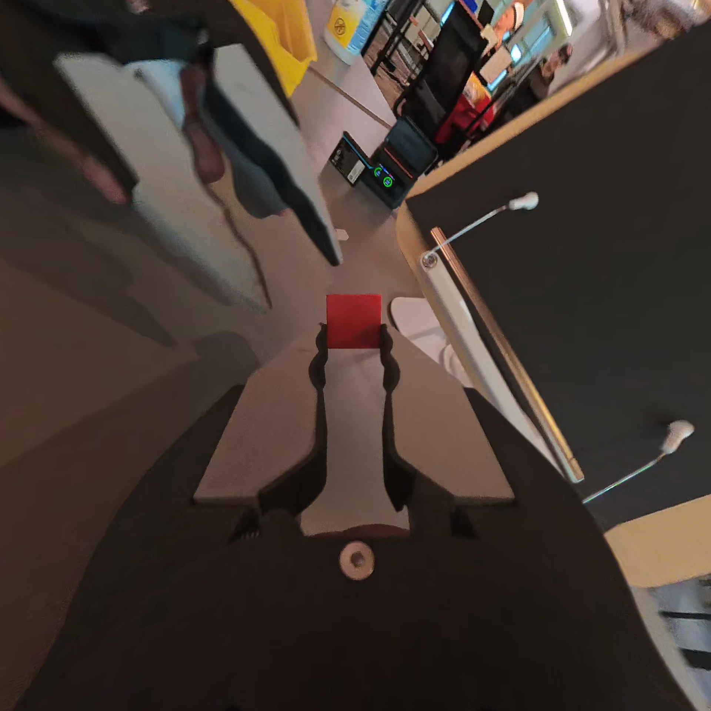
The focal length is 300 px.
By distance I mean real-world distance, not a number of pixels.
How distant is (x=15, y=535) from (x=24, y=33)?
0.169m

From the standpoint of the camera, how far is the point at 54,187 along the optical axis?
176 millimetres

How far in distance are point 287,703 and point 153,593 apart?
2.5 centimetres

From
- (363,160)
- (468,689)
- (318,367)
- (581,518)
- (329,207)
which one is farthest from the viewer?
(363,160)

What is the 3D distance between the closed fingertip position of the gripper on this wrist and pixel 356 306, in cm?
1.9

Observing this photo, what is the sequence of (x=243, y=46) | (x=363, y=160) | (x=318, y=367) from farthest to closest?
1. (x=363, y=160)
2. (x=243, y=46)
3. (x=318, y=367)

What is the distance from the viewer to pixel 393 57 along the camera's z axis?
4.986 metres

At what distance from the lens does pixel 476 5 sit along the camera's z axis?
395.4 cm

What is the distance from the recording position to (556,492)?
0.065 m

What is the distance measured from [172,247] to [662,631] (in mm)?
738

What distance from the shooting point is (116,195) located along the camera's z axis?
124 mm

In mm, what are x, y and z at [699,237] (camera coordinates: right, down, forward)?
(234, -80, 203)

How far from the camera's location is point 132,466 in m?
0.142

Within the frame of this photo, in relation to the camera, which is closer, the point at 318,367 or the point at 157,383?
the point at 318,367

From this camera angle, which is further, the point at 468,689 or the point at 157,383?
the point at 157,383

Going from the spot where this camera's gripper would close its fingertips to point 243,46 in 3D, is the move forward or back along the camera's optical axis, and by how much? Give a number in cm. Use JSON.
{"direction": "back", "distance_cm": 2.0}

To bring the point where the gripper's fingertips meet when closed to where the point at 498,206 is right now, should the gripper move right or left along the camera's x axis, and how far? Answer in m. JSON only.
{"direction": "right", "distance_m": 0.115}

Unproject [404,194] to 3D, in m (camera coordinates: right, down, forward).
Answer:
(0.073, -0.241, 0.445)

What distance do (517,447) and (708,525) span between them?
23.4 cm

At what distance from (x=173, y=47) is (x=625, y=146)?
29.0 cm

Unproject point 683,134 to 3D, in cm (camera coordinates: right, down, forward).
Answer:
(23.1, -15.6, 21.1)

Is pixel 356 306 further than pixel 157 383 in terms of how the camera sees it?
No

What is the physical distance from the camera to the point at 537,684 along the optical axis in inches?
1.50

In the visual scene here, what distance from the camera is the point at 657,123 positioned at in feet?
0.705

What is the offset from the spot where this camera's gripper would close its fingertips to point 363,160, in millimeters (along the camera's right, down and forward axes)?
(11, -242, 240)

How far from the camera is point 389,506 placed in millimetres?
222

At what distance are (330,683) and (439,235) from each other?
261mm
